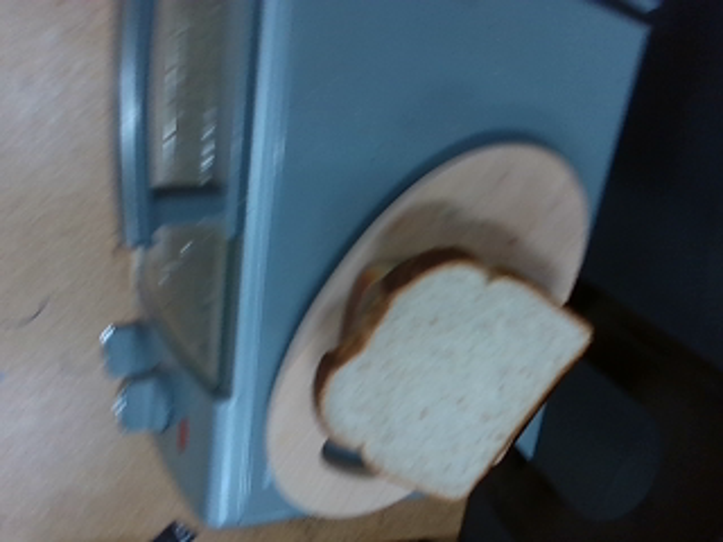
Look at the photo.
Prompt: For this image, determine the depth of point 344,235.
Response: 12.6 inches.

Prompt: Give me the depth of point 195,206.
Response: 11.7 inches.

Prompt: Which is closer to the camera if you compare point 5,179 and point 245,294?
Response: Point 245,294.

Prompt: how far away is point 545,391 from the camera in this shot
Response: 12.9 inches.

